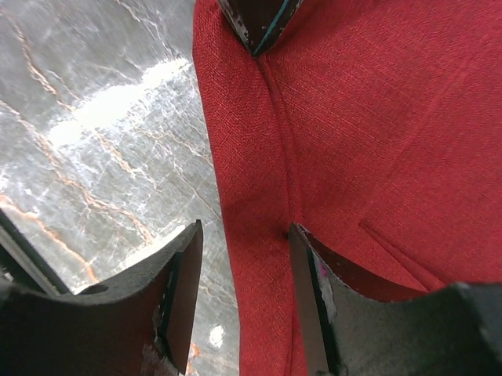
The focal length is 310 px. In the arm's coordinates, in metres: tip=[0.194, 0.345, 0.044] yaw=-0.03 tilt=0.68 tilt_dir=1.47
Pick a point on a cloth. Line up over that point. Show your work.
Cloth: pixel (358, 133)
Spot straight below the gripper: (244, 225)
Offset right in the image ≈ 0.063 m
Offset up in the image ≈ 0.047 m
Image right, in the arm's axes = (cos(yaw), sin(yaw)) = (cos(-0.03), sin(-0.03)) = (1.000, -0.030)
Image up, in the arm's axes = (-sin(yaw), cos(yaw)) = (0.030, 1.000)
Move = offset right × image right + offset up × image up = 0.063 × (1.000, -0.030) + 0.047 × (0.030, 1.000) = (0.064, 0.045) m
Target = tip + move = (0.194, 0.345) + (0.064, 0.045) = (0.258, 0.390) m
Length of the move = √(0.064² + 0.045²) = 0.078 m
Lined up before moving (within 0.02 m)? 0.078 ≥ 0.02, so no
